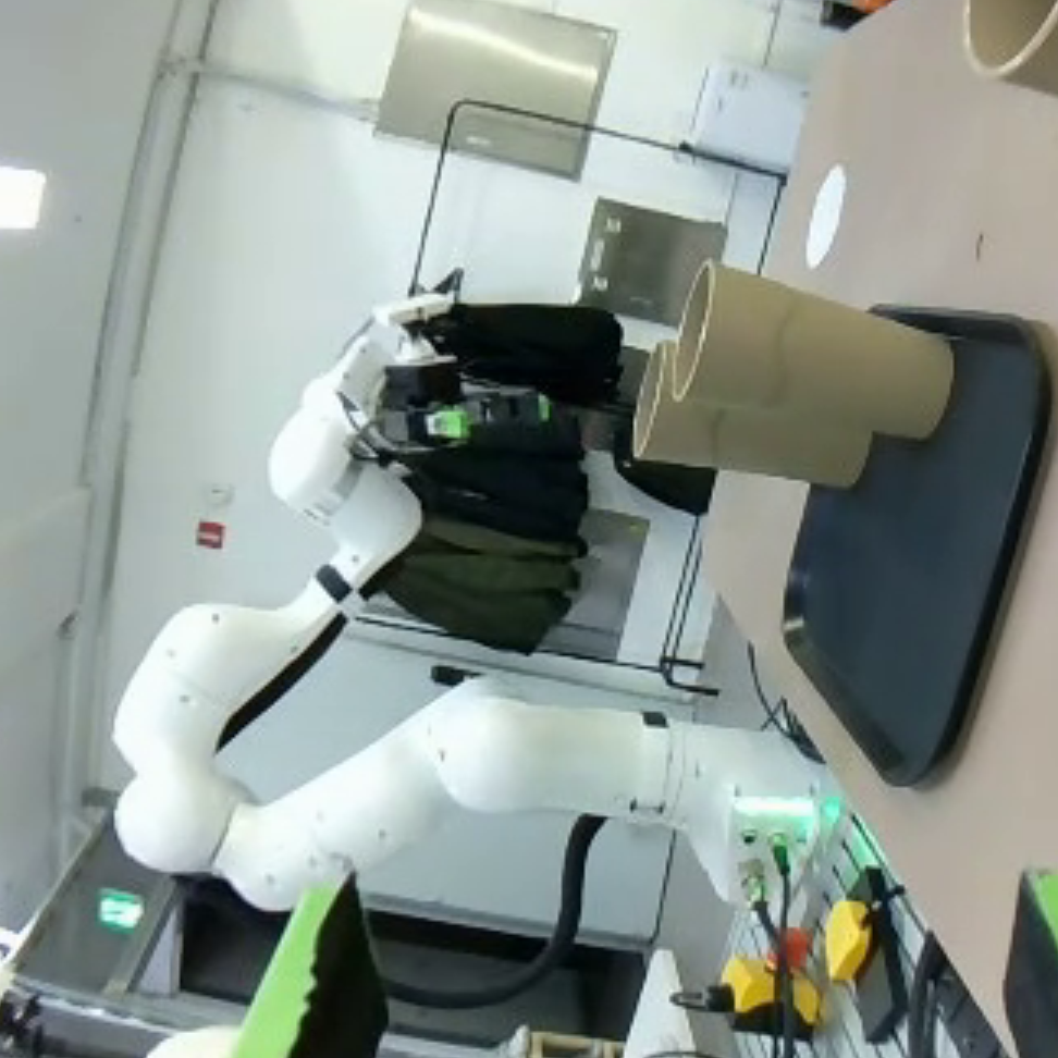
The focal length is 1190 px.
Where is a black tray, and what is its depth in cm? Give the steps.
Position in the image: (906, 553)
Opposite edges: (849, 731), (981, 314)
Span in pixels = √((981 − 849)² + (731 − 314)²) = 437 px
Physical span ≈ 26.6 cm
Distance from the camera = focal length × physical span ÷ span in pixels = 1190 × 26.6 ÷ 437 = 72.4 cm
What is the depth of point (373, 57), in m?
4.009
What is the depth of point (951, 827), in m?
0.589
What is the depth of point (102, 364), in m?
3.869
